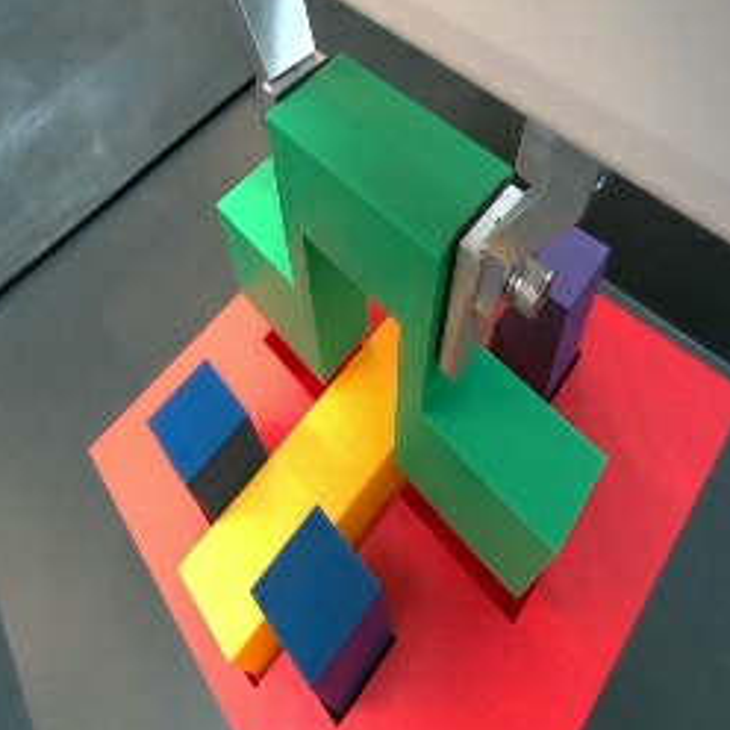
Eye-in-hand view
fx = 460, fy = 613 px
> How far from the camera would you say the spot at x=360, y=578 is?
The spot at x=360, y=578 sits about 5.6 inches away.
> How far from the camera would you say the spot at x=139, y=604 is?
The spot at x=139, y=604 sits about 10.1 inches away.
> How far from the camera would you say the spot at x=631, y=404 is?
The spot at x=631, y=404 sits about 8.4 inches away.
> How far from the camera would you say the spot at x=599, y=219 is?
The spot at x=599, y=219 sits about 11.8 inches away.
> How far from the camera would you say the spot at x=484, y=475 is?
The spot at x=484, y=475 sits about 5.7 inches away.
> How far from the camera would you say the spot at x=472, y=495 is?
The spot at x=472, y=495 sits about 6.1 inches away.
